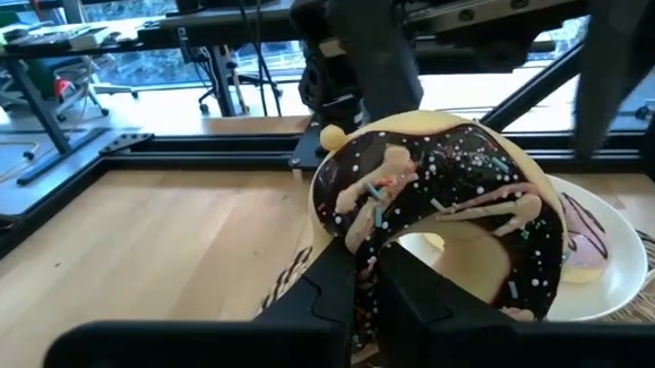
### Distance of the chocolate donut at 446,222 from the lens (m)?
0.096

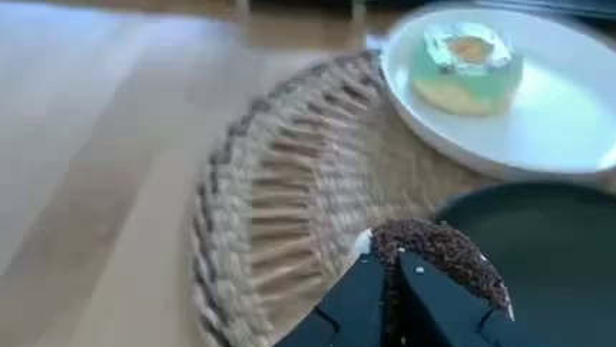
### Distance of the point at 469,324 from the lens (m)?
0.067

